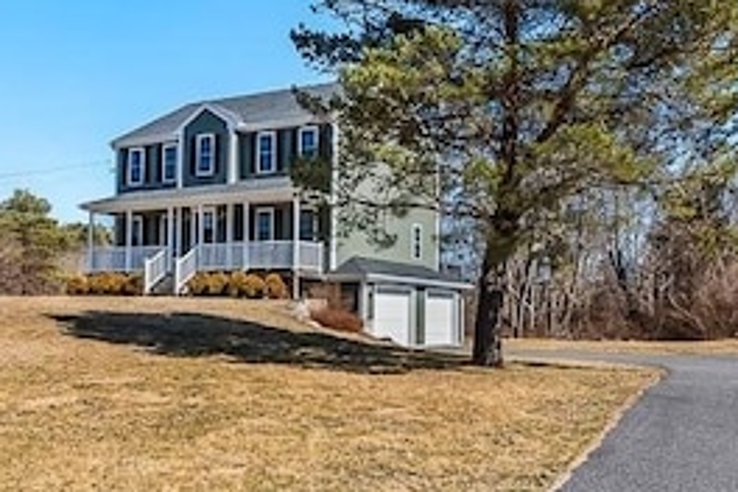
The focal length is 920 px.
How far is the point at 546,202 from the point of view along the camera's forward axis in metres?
13.5

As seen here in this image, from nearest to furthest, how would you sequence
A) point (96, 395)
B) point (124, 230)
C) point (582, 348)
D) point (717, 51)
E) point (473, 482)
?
point (473, 482)
point (96, 395)
point (717, 51)
point (582, 348)
point (124, 230)

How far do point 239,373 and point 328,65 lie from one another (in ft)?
17.3

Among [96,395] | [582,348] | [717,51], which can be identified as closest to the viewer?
[96,395]

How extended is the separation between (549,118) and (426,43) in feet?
7.49

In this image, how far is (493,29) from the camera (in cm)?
1418

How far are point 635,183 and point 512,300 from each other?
28.8 m

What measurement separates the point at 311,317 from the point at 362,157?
8.94m

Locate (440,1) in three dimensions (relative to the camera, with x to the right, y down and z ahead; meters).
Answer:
(1.09, -3.63, 13.84)

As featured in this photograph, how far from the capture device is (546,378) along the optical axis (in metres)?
14.0

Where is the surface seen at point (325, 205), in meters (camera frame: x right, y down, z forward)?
(-0.70, -0.66, 15.50)

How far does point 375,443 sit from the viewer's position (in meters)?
8.75

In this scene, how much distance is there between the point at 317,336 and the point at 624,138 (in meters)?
7.63

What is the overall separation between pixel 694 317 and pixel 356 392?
28.1 m

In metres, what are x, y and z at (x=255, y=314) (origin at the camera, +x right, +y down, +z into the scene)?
(-2.58, 1.60, 21.33)

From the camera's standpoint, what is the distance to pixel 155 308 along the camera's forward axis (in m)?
21.5

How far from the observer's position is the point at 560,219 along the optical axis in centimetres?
1393

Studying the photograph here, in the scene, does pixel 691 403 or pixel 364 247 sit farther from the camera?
pixel 364 247

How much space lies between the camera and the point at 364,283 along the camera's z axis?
27.0 meters

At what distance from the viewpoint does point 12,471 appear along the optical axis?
24.5ft

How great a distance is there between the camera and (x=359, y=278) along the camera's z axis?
87.8 ft

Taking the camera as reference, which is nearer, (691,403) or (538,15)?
(691,403)

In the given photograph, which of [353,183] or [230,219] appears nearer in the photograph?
[353,183]
